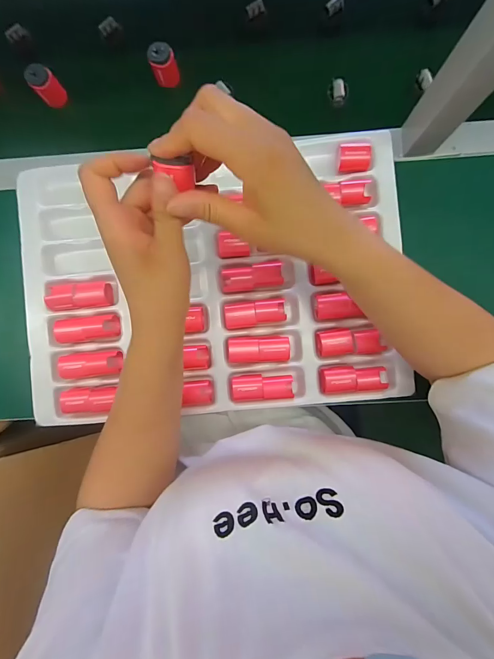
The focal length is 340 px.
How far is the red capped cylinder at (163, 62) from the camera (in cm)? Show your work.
Edge pixels: (156, 41), (171, 88)
True span ≈ 6.1 cm
Apparent span = √((171 - 156)² + (88 - 41)²) = 49 px
Distance = focal length · true span / apparent span = 340 · 6.1 / 49 = 42.3 cm
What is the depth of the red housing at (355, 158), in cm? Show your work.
Edge pixels: (338, 158), (372, 158)
True span ≈ 4.0 cm
Apparent span = 372 - 338 = 34 px
Distance = focal length · true span / apparent span = 340 · 4.0 / 34 = 40.0 cm
